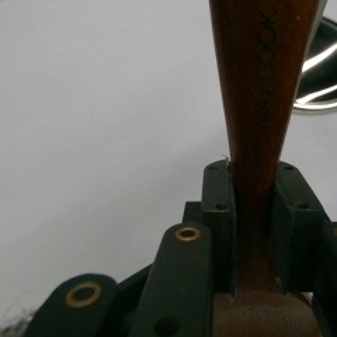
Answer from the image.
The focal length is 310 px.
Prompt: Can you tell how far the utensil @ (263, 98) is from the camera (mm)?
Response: 65 mm

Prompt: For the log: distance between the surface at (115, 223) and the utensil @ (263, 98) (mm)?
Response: 181 mm

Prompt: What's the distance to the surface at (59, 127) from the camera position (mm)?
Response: 276 mm

